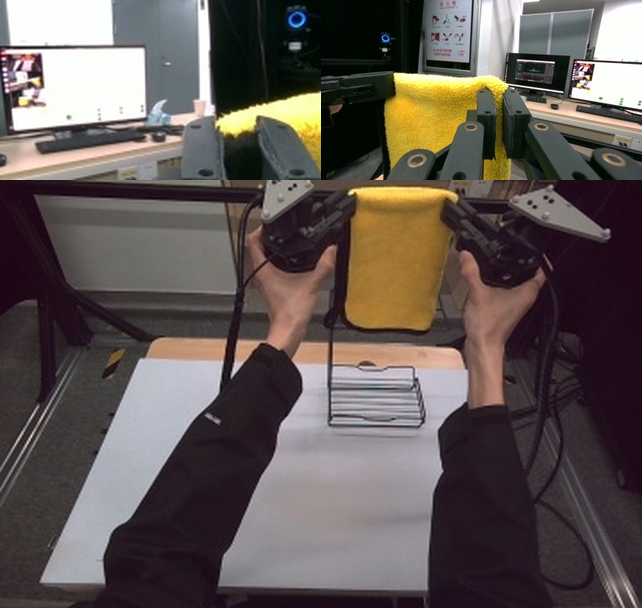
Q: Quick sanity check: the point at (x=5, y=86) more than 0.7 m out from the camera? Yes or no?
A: Yes
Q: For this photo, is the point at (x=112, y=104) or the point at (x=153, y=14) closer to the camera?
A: The point at (x=112, y=104)
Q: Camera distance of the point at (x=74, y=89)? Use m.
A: Roughly 1.67 m
